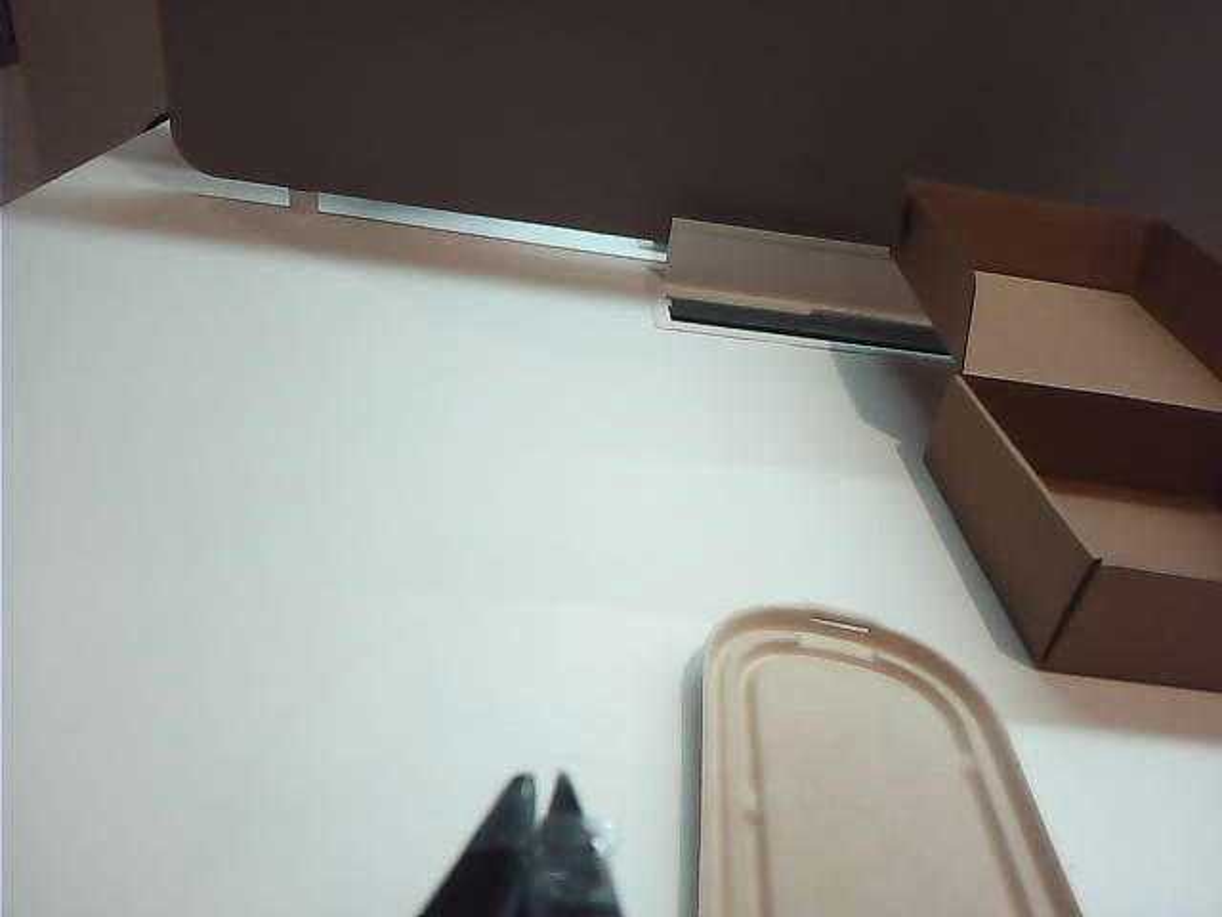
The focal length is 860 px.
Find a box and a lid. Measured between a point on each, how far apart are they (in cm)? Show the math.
Box: at (1079, 480), depth: about 55.6 cm
Lid: at (860, 774), depth: about 33.2 cm
Offset in the image plane: about 22.7 cm
Depth offset = 55.6 - 33.2 = 22.4 cm
Total distance = sqrt(offset in the image plane^2 + depth offset^2) = sqrt(22.7^2 + 22.4^2) = 31.9 cm
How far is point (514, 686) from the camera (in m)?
0.342
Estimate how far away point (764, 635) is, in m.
0.382
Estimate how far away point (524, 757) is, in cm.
31.5
